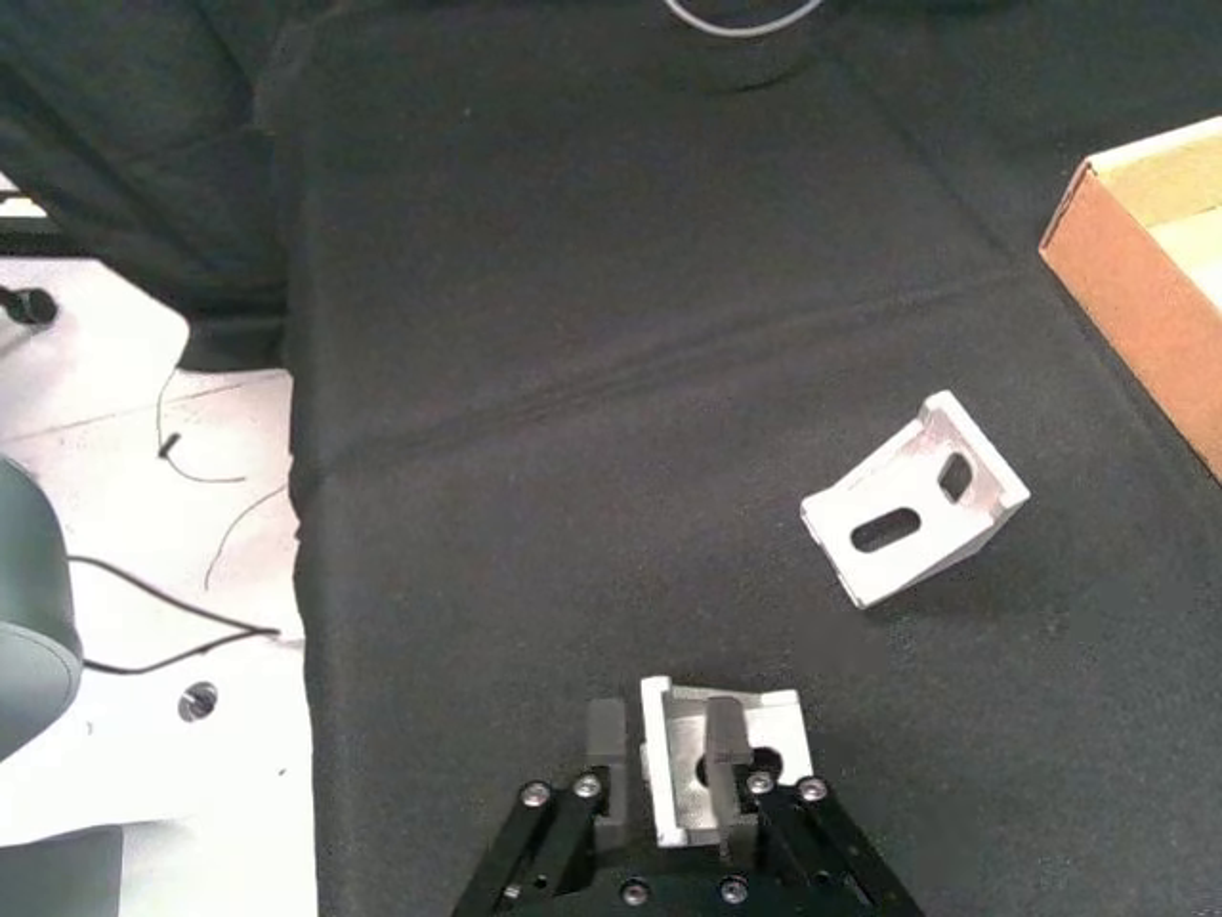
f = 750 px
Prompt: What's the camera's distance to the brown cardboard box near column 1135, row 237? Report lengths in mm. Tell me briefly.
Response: 223 millimetres from the camera.

